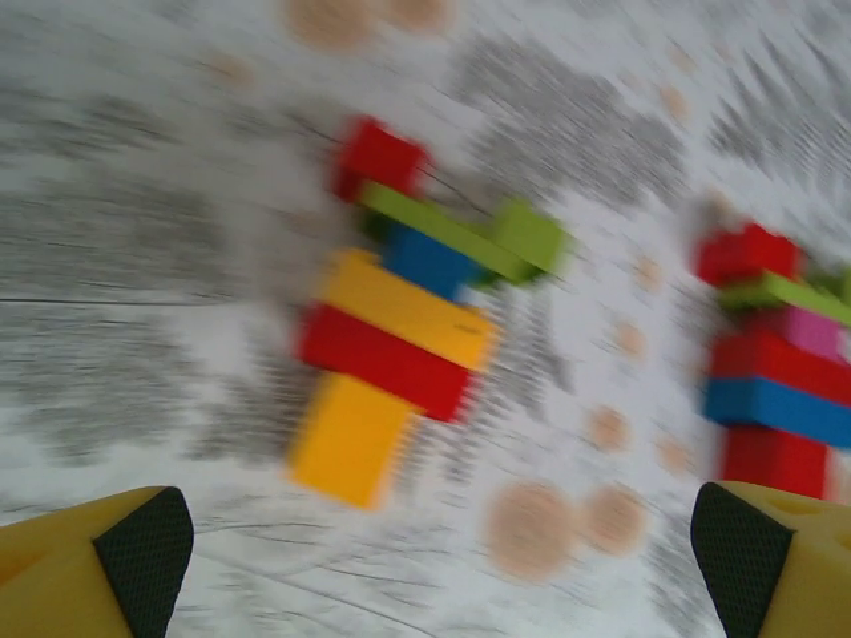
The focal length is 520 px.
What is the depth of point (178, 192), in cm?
19.7
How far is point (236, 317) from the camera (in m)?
0.197
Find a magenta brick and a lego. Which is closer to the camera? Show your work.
Magenta brick: pixel (805, 328), depth: about 23.5 cm
Lego: pixel (338, 342), depth: about 17.7 cm
Depths: 17.7 < 23.5
Closer: lego
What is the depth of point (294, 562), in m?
0.191
